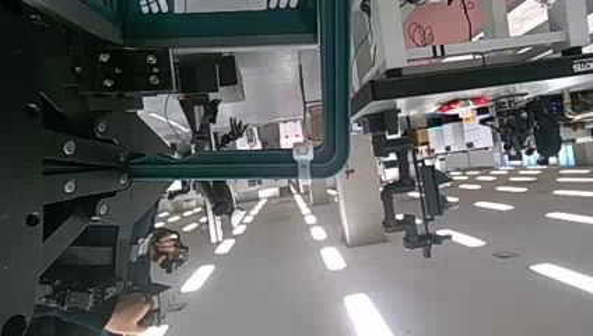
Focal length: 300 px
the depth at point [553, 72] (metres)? 1.389
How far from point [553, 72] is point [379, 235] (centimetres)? 459.0
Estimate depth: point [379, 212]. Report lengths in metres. 5.590
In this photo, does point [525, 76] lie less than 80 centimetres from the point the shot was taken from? no
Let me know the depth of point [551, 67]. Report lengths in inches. 54.6
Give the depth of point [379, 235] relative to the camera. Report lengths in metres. 5.654
